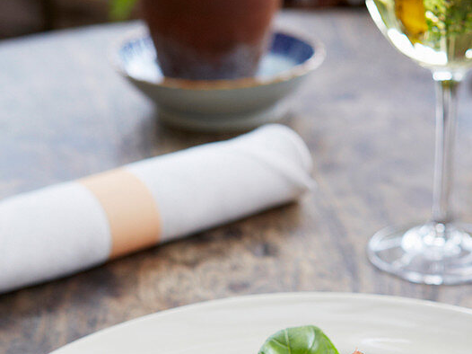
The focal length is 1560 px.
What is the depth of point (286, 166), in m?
0.874
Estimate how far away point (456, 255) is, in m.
0.834
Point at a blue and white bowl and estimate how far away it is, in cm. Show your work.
Position in the image: (223, 92)
Edge pixels: (133, 84), (322, 60)
Size in pixels = √((322 - 133)² + (84 - 60)²) = 191 px
Real size ≈ 11.9 cm
Depth = focal length × real size / size in pixels = 1560 × 11.9 / 191 = 97.2 cm
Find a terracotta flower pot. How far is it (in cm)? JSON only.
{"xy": [199, 7], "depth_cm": 96.1}
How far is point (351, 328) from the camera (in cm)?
72.7
